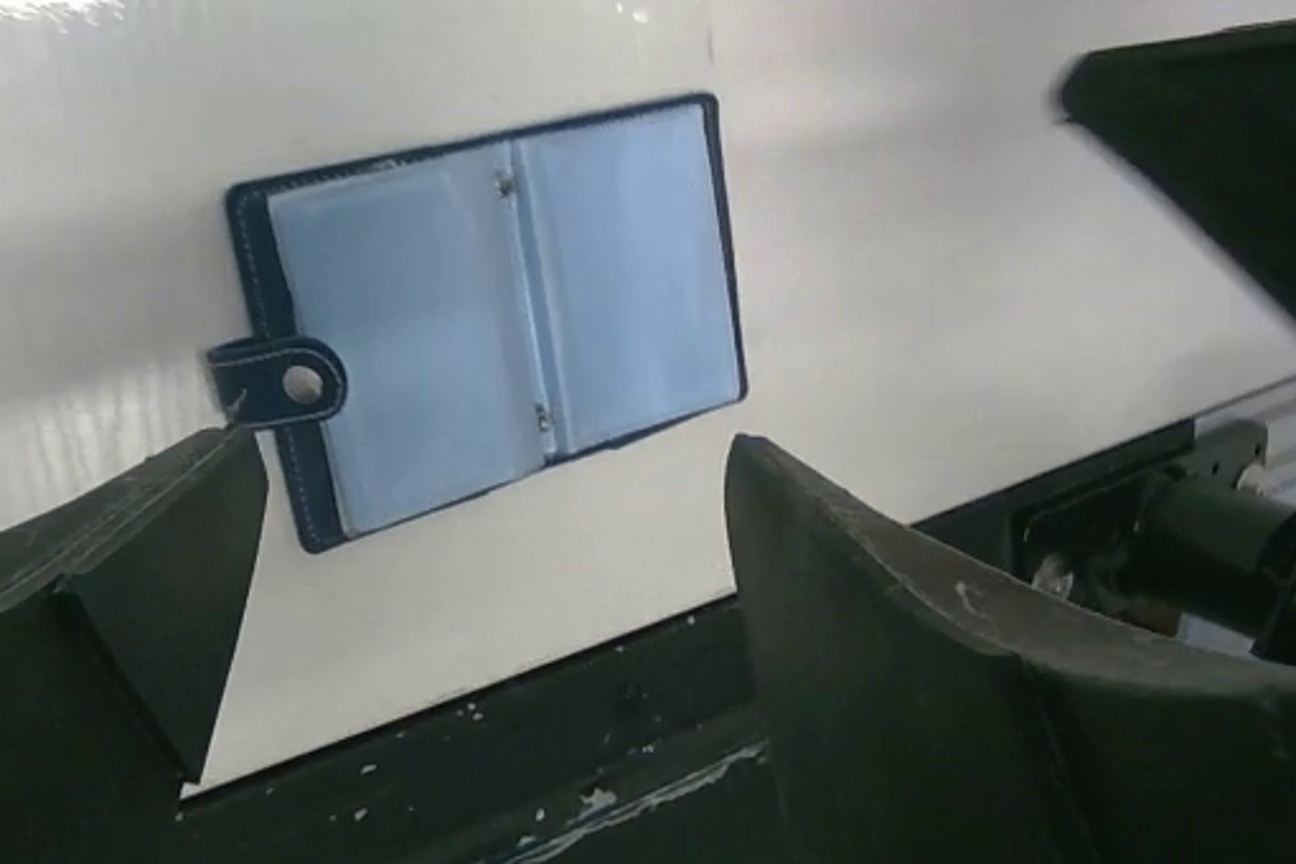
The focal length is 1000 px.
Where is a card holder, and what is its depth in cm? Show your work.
Location: (519, 296)
Edge pixels: (446, 147), (511, 481)
Apparent size = √((511 − 446)² + (481 − 147)²) = 340 px
Real size ≈ 9.9 cm
Depth = focal length × real size / apparent size = 1000 × 9.9 / 340 = 29.1 cm
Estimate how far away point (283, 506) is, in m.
0.27
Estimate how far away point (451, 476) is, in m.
0.29
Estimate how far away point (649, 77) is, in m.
0.30
